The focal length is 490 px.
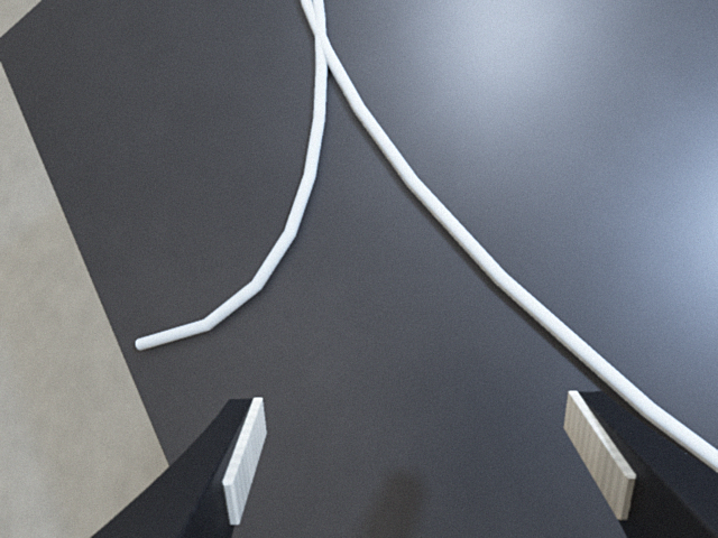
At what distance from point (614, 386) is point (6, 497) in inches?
53.09

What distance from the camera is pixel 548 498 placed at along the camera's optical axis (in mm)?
191

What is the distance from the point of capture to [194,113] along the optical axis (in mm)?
289

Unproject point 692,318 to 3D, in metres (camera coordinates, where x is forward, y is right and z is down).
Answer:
(0.190, 0.130, 0.020)

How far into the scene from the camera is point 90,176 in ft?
0.995

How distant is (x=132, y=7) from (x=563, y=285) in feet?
1.062

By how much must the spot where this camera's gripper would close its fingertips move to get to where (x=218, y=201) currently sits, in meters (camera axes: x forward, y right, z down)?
(0.139, -0.093, -0.077)

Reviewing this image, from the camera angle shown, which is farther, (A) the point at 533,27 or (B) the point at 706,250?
(A) the point at 533,27

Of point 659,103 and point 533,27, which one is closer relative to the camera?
point 659,103

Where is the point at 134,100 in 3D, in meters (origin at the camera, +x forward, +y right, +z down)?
(0.306, -0.142, -0.107)

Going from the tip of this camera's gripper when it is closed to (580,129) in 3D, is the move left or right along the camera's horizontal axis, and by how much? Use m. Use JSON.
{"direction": "right", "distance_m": 0.085}

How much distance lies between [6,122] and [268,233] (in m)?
1.517

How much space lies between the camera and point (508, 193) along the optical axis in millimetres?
222

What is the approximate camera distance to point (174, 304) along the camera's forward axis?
263mm

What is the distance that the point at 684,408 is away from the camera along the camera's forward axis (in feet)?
0.604

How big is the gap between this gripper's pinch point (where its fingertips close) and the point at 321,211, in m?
0.140

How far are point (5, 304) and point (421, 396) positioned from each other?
1360 mm

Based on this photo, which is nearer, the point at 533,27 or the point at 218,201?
the point at 533,27

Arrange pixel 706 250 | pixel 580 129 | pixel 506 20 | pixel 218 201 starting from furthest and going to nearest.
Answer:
pixel 218 201 > pixel 506 20 > pixel 580 129 > pixel 706 250

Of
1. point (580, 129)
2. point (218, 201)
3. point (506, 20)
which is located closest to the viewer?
point (580, 129)

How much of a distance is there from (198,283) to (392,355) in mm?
114

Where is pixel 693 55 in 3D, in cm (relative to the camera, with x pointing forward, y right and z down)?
(21.1, 14.6, -9.3)

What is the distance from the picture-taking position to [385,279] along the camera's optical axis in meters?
0.231

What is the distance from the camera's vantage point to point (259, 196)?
26.2 centimetres

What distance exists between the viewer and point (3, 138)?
1.359 meters

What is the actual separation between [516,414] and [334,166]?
14.7 centimetres
